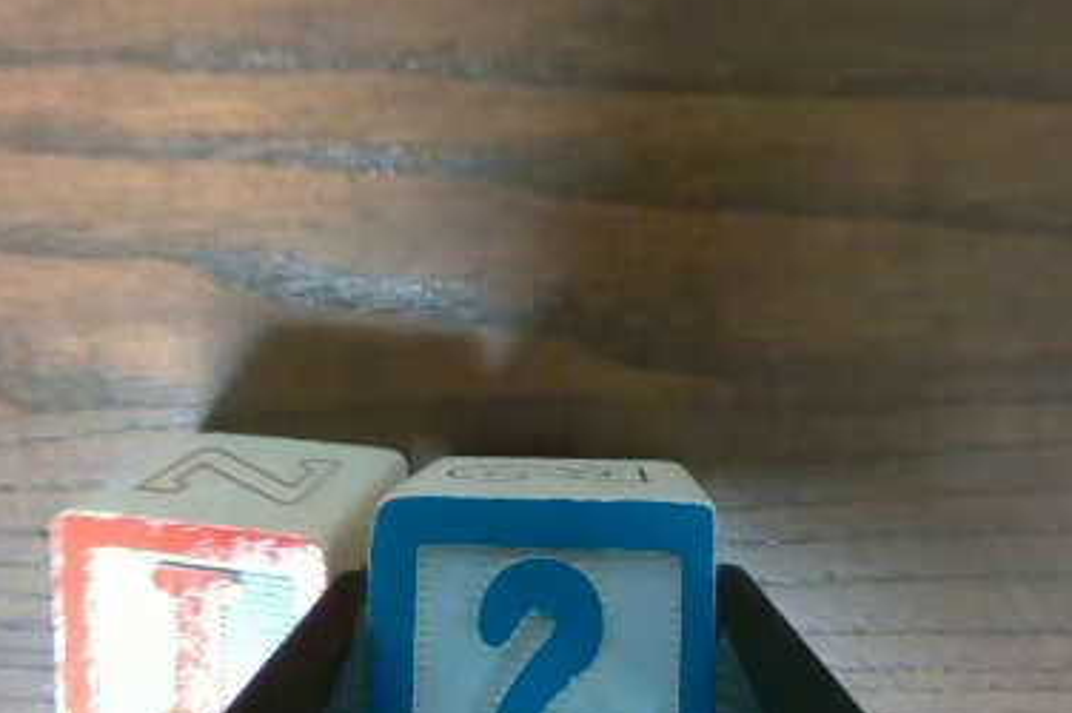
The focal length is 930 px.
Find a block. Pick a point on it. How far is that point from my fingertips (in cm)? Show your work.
Where the fingertips would meet: at (522, 643), depth ≈ 9.5 cm
Block: at (543, 554), depth ≈ 7.8 cm
Forward = object depth - fingertip depth = 7.8 - 9.5 = -1.7 cm
Right of the fingertips ≈ 0.2 cm
Down from the fingertips ≈ -1.4 cm
Distance = √(forward² + right² + down²) = √((-1.7)² + 0.2² + (-1.4)²) = 2.2 cm
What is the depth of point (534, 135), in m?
0.113
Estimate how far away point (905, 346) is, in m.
0.111
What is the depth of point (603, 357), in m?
0.116
